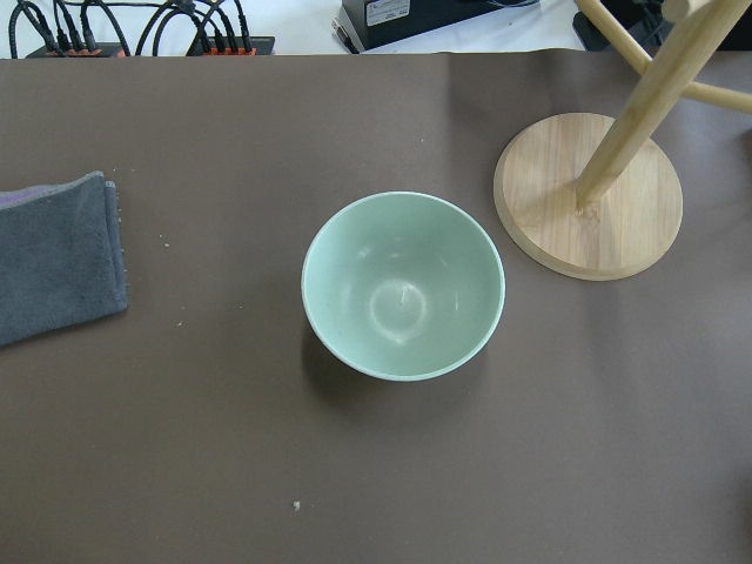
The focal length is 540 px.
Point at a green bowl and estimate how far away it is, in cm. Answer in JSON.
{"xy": [403, 282], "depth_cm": 40.5}
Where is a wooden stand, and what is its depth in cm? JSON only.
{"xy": [589, 193], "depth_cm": 41.8}
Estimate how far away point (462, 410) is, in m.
0.384
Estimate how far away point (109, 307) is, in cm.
40.0
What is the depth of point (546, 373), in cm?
39.4
